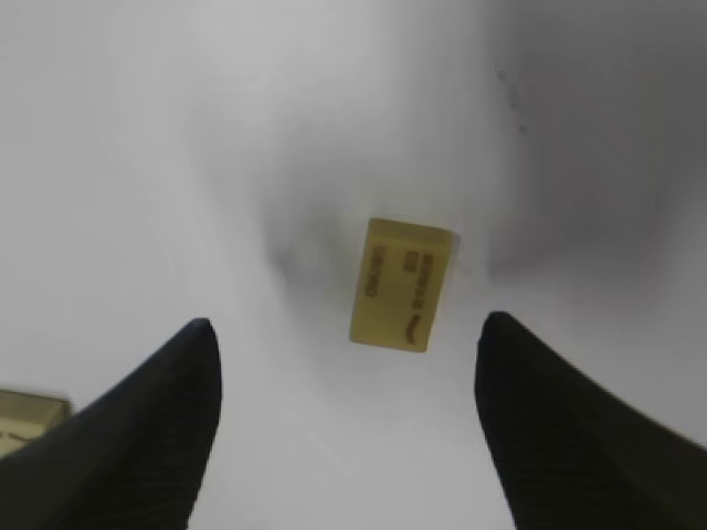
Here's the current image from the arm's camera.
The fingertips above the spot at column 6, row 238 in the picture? No
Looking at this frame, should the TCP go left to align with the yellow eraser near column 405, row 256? No
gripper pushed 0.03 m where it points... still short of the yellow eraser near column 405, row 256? No
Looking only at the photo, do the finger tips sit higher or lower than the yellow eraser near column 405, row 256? Lower
